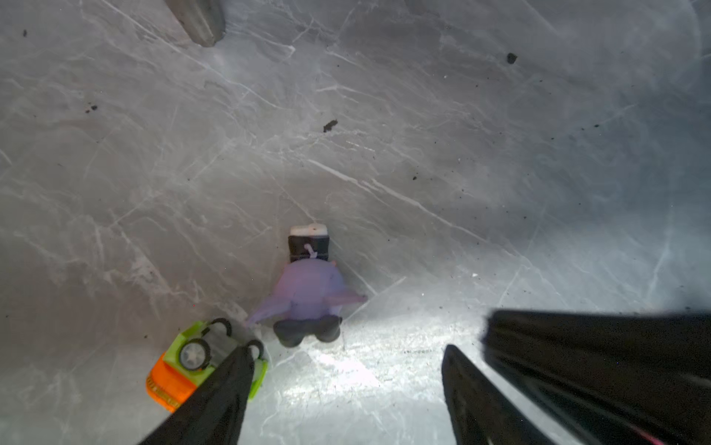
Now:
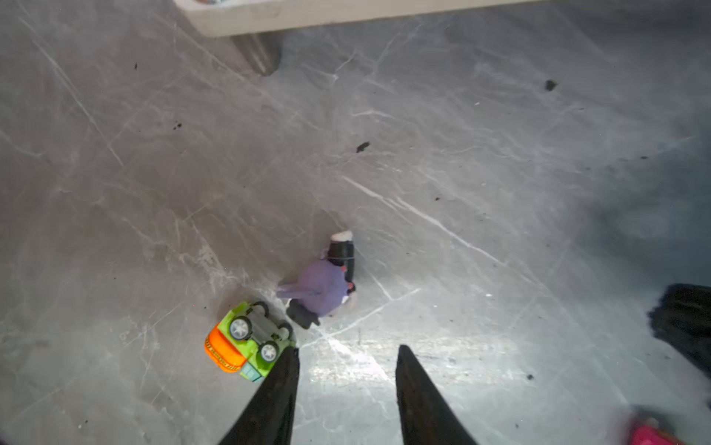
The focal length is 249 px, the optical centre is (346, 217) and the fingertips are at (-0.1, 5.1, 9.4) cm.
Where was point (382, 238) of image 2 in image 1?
[360, 225]
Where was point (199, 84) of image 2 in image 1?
[119, 56]
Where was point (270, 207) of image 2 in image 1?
[224, 202]
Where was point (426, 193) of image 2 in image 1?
[403, 173]
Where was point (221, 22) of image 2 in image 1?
out of view
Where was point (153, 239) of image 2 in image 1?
[64, 257]
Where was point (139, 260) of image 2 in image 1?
[43, 287]
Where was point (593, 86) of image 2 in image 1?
[548, 58]
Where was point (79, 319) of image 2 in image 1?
out of view
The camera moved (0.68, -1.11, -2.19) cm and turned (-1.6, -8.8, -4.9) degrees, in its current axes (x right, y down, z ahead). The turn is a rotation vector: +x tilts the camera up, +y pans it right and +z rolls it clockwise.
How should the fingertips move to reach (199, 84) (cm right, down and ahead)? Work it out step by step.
Match in image 1: (119, 56)
Lens distortion: small
Corrected for the turn = (119, 56) rotated by (1.6, 8.8, 4.9) degrees = (190, 49)
Disparity in y = 49 - 84 = -35 px
Pixels from centre = 49 - 217 = -168 px
Depth = (focal length · move down - pixels from centre · move ahead) / disparity = (249 · (-1.11) - (-168) · (-2.19)) / (-35) = (-276.39 - 367.92) / (-35) = -644.31 / (-35) = 18.4 cm
Right of the camera ≈ -10.9 cm
Down from the camera ≈ -9.2 cm
Offset = (right, down, depth) - fingertips = (-10.9, -9.2, 18.4) - (-0.1, 5.1, 9.4) = (-10.8, -14.3, 9.0) cm
Between the fingers? no
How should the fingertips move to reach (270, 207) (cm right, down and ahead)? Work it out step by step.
Match in image 1: (224, 202)
Lens distortion: small
Corrected for the turn = (224, 202) rotated by (1.6, 8.8, 4.9) degrees = (270, 188)
Disparity in y = 188 - 207 = -19 px
Pixels from centre = 188 - 217 = -29 px
Depth = (focal length · move down - pixels from centre · move ahead) / disparity = (249 · (-1.11) - (-29) · (-2.19)) / (-19) = (-276.39 - 63.51) / (-19) = -339.9 / (-19) = 17.9 cm
Right of the camera = (x - centre x) · depth / focal length = (270 - 346) · 17.9 / 249 = -5.5 cm
Down from the camera = (y - centre y) · depth / focal length = (207 - 217) · 17.9 / 249 = -0.7 cm
Offset = (right, down, depth) - fingertips = (-5.5, -0.7, 17.9) - (-0.1, 5.1, 9.4) = (-5.4, -5.8, 8.5) cm
Between the fingers? no
